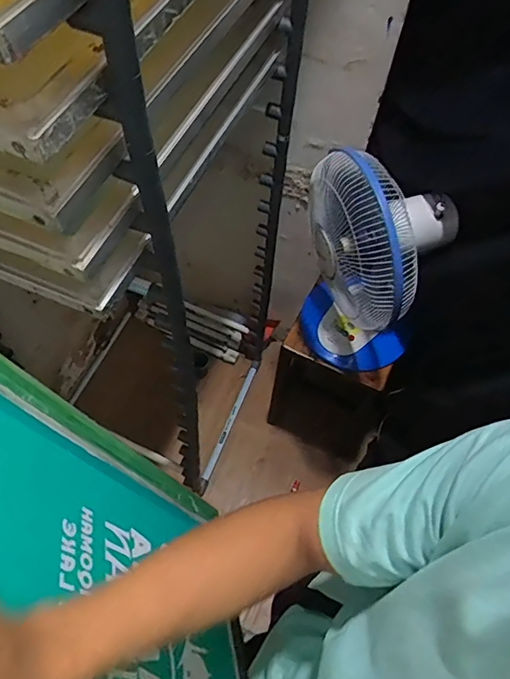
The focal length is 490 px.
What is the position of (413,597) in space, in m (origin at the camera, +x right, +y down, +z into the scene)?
(0.107, 0.176, 0.333)

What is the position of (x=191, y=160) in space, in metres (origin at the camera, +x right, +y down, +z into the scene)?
(-0.093, -0.261, 0.709)

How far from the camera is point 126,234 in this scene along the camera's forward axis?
597 millimetres

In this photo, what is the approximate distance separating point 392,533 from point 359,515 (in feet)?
0.10

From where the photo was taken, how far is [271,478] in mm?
1586

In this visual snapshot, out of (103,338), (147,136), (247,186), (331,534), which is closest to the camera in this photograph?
(331,534)

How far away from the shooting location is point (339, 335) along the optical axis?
118.3 cm

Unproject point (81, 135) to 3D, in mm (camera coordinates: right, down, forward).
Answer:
(-174, -204, 485)

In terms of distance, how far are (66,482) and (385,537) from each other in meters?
0.30

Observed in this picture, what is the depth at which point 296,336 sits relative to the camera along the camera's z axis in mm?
1217

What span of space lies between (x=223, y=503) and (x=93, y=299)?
43.71 inches

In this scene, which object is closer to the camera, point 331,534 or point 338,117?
point 331,534

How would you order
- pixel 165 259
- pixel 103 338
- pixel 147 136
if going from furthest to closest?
pixel 103 338, pixel 165 259, pixel 147 136

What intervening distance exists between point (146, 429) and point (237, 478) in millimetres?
350

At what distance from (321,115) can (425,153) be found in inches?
9.92

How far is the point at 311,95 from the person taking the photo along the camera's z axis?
1.04m

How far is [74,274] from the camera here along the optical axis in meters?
0.52

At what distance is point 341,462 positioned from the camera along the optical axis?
1.56 m

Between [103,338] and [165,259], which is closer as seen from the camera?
[165,259]

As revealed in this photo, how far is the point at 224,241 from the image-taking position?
146.3 cm

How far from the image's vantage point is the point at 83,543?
17.57 inches

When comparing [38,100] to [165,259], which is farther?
[165,259]

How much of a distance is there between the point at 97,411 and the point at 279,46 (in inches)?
47.35
